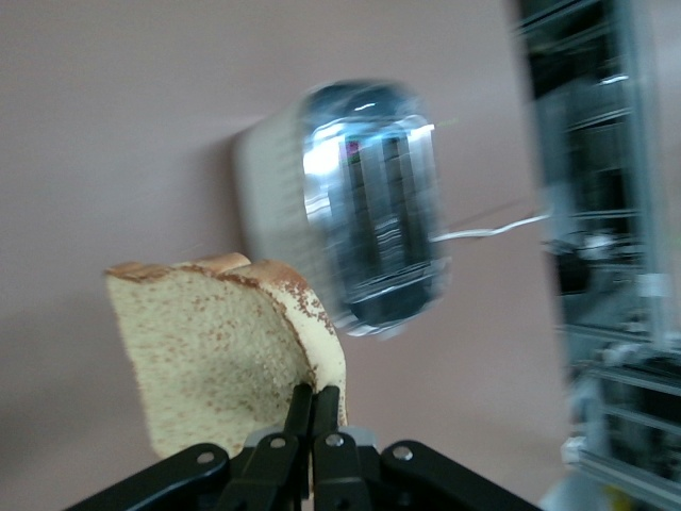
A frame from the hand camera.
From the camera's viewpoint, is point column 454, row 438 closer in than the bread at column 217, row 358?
No

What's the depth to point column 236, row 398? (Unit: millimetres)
185

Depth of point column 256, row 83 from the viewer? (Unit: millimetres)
520

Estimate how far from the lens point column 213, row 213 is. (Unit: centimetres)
49.2

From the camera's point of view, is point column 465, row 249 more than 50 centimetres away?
Yes

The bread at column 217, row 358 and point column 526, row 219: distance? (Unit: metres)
0.828

